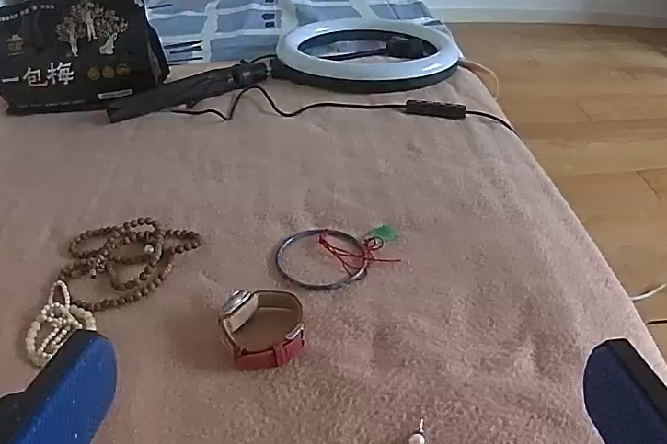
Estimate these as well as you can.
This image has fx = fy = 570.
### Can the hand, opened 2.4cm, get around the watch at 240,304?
No.

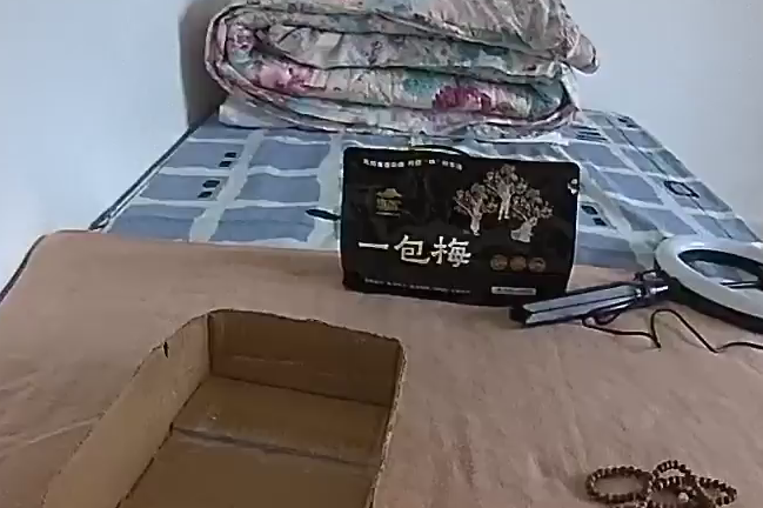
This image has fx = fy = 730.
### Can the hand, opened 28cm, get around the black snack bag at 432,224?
Yes.

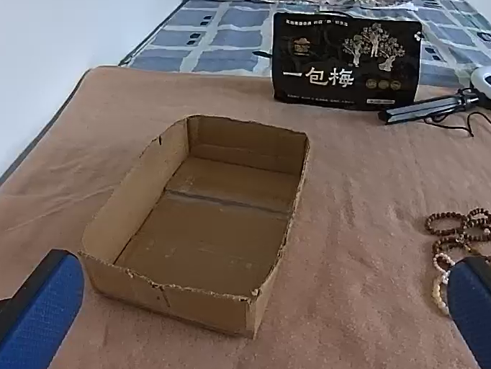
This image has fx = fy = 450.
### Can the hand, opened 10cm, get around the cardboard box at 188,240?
No.

